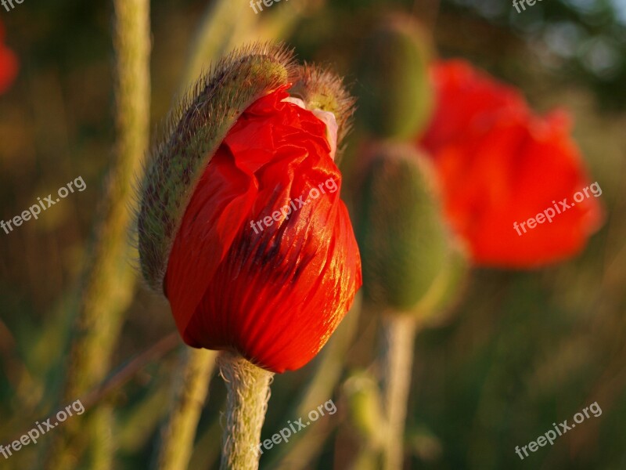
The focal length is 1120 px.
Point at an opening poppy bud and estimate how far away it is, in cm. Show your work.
Location: (252, 215)
Edge pixels: (245, 50), (264, 367)
Size in the image = √((264 - 245)² + (367 - 50)²) = 318 px
Actual size ≈ 2.4 cm
Distance = focal length × actual size / size in the image = 1120 × 2.4 / 318 = 8.5 cm
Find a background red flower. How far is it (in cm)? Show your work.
Location: (505, 170)
Edge pixels: (440, 62), (559, 259)
Size in the image = √((559 - 440)² + (259 - 62)²) = 230 px
Actual size ≈ 3.7 cm
Distance = focal length × actual size / size in the image = 1120 × 3.7 / 230 = 18.0 cm
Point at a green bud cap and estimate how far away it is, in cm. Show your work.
Location: (200, 144)
Edge pixels: (142, 271), (266, 43)
Size in the image = √((266 - 142)² + (271 - 43)²) = 260 px
Actual size ≈ 2.0 cm
Distance = focal length × actual size / size in the image = 1120 × 2.0 / 260 = 8.6 cm
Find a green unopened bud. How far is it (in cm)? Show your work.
Location: (404, 235)
Edge pixels: (389, 144), (422, 318)
Size in the image = √((422 - 389)² + (318 - 144)²) = 177 px
Actual size ≈ 2.2 cm
Distance = focal length × actual size / size in the image = 1120 × 2.2 / 177 = 13.9 cm
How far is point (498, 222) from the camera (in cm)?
17.5
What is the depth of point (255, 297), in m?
0.083
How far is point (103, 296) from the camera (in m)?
0.110
